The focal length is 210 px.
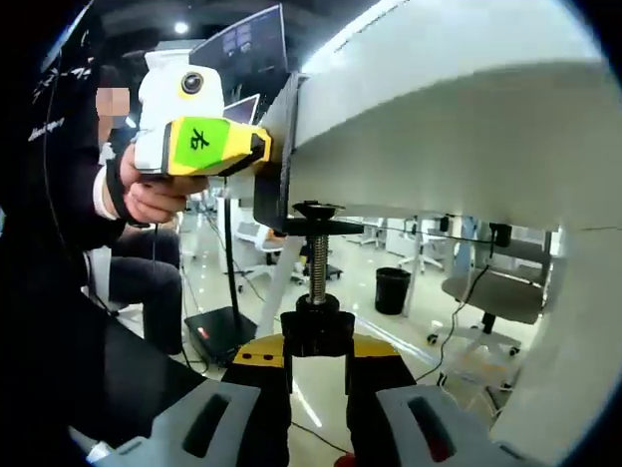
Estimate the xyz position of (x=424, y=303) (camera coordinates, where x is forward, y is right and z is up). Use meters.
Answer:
(1.457, 0.903, -0.570)

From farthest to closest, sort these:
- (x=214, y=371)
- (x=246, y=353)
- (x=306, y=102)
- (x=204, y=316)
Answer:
(x=204, y=316)
(x=214, y=371)
(x=246, y=353)
(x=306, y=102)

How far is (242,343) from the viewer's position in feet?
2.807

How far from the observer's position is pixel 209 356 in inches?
31.17

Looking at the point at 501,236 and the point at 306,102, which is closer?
the point at 306,102

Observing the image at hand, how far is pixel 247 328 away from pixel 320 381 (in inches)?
18.36

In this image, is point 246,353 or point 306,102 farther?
point 246,353

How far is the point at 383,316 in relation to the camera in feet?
4.287

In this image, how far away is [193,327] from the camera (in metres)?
0.912

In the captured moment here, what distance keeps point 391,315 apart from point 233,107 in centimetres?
155.4

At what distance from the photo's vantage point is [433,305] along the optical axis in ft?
4.589

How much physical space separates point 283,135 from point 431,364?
1.134 m

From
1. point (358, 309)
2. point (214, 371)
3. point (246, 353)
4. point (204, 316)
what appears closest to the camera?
point (246, 353)

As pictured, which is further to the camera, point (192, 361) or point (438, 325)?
point (438, 325)

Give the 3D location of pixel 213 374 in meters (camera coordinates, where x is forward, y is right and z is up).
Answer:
(0.690, -0.429, -0.605)

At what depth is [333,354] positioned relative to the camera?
0.291 feet

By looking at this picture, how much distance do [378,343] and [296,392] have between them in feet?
2.697

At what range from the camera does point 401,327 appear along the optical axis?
3.770 ft

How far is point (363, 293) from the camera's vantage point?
1.705 metres

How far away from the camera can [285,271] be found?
74.5 cm

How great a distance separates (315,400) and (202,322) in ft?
2.348

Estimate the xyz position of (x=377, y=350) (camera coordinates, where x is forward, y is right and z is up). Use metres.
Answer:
(0.080, 0.029, -0.052)

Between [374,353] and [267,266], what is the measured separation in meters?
1.782
